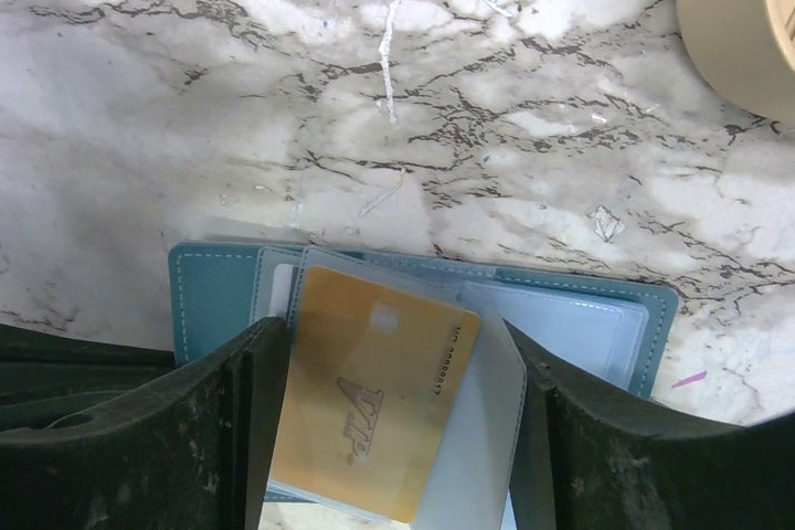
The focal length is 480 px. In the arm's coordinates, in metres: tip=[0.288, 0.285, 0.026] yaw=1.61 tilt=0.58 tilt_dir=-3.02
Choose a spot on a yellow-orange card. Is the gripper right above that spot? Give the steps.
Yellow-orange card: pixel (373, 398)
Spot straight below the gripper: (385, 328)
Offset right in the image: about -0.004 m
Offset up in the image: about -0.022 m
Image right, in the arm's axes = (cos(yaw), sin(yaw)) = (cos(1.61), sin(1.61)) = (-0.039, 0.999)
Image up, in the arm's axes = (-sin(yaw), cos(yaw)) = (-0.999, -0.039)
Move = offset right * image right + offset up * image up = -0.004 * (-0.039, 0.999) + (-0.022) * (-0.999, -0.039) = (0.022, -0.003) m
New position = tip + move = (0.288, 0.285) + (0.022, -0.003) = (0.310, 0.282) m
Length of the move = sqrt(0.022^2 + (-0.003)^2) = 0.022 m
Lined up (within 0.02 m)? 0.022 >= 0.02, so no
